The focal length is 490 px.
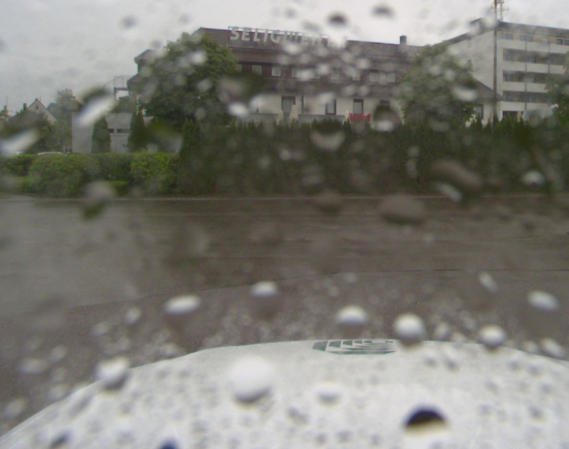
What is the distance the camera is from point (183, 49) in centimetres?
2314

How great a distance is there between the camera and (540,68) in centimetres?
6373

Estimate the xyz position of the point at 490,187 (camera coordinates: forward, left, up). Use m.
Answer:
(19.02, -8.32, 1.43)

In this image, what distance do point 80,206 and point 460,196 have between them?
594 inches

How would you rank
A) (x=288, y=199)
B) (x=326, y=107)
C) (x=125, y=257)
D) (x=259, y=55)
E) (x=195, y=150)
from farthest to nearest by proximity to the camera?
(x=326, y=107)
(x=259, y=55)
(x=195, y=150)
(x=288, y=199)
(x=125, y=257)

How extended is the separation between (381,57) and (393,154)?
3041cm

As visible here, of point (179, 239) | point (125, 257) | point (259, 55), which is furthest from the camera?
point (259, 55)

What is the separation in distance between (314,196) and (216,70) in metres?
8.69

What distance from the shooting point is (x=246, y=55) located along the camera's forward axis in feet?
137

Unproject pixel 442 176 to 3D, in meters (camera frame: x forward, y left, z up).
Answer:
(19.08, -6.36, 1.89)

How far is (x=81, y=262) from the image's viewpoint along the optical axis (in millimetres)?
7956

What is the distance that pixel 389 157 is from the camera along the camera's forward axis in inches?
760

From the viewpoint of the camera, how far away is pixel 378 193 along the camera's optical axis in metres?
19.5

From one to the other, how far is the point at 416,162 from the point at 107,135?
2032cm

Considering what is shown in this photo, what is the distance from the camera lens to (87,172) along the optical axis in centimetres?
2113

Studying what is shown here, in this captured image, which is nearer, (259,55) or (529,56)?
(259,55)

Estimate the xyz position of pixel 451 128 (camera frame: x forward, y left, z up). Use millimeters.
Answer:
(18837, -6721, 3755)

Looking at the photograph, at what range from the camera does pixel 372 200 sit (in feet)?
64.1

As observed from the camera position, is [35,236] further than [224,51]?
No

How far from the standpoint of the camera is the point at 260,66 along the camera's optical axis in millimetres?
40759

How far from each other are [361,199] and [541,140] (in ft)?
25.2

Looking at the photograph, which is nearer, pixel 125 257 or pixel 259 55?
pixel 125 257

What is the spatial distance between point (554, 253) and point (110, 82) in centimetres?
4153
